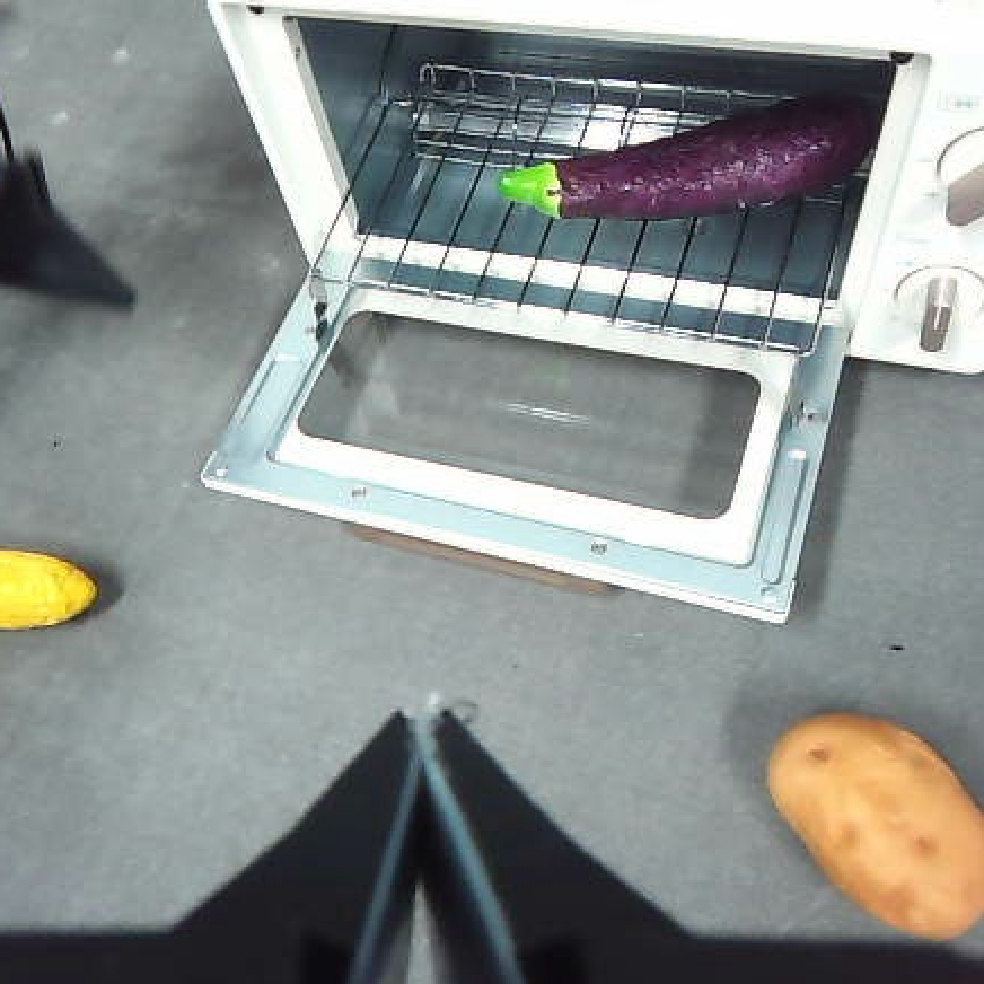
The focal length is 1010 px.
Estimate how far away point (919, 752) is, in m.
0.396
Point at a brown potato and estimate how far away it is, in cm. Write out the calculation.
Location: (885, 824)
Opposite edges: (824, 870), (955, 770)
Span in the image = √((955 - 824)² + (870 - 770)²) = 165 px
True span ≈ 6.3 cm
Distance from the camera = focal length · true span / span in the image = 1010 · 6.3 / 165 = 38.6 cm
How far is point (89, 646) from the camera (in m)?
0.534
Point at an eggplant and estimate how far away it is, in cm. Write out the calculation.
Location: (705, 159)
Opposite edges: (683, 132), (704, 215)
Span in the image = √((704 - 683)² + (215 - 132)²) = 86 px
True span ≈ 3.9 cm
Distance from the camera = focal length · true span / span in the image = 1010 · 3.9 / 86 = 45.8 cm
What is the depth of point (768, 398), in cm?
49.4
